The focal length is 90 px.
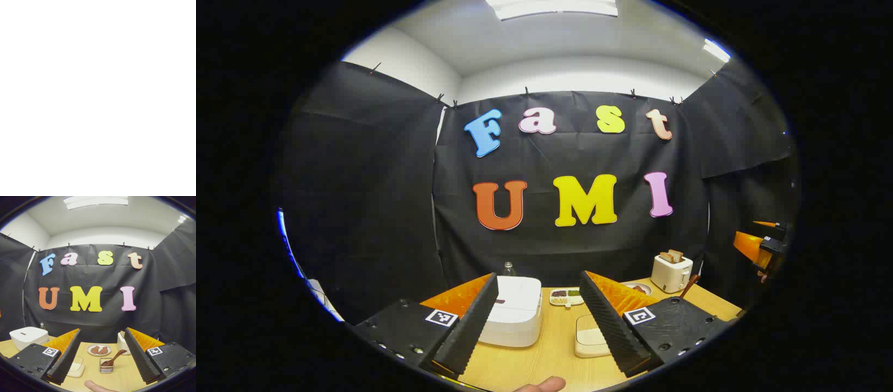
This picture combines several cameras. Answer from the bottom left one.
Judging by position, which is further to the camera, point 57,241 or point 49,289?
point 57,241

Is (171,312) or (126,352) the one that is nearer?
(126,352)

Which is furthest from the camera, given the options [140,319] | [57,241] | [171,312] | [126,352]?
[57,241]

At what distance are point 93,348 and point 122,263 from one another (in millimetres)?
1080

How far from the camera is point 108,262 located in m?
1.001

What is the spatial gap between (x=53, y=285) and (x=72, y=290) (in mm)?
266

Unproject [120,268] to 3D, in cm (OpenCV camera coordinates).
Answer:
(27.1, -34.4, 97.1)

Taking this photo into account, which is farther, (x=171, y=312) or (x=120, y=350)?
(x=171, y=312)

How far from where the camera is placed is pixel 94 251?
1.046 metres

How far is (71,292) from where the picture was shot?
938mm

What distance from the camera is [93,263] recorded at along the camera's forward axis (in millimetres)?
1005

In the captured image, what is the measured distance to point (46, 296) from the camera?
928mm

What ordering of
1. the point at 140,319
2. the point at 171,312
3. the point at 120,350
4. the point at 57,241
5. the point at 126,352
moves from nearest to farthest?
the point at 120,350 < the point at 126,352 < the point at 171,312 < the point at 140,319 < the point at 57,241

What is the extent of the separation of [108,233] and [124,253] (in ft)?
2.702

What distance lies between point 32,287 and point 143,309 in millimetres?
1443

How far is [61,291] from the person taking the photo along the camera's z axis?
0.941 metres

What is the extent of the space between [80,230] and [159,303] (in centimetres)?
217.4

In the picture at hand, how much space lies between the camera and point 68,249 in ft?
3.460

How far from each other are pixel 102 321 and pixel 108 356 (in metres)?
0.444

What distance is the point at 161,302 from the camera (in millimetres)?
825

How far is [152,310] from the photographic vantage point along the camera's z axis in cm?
84.3

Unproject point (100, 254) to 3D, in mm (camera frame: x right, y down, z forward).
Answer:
(33, -574, 1028)

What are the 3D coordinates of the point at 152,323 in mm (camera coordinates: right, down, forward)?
(634, 390, 812)
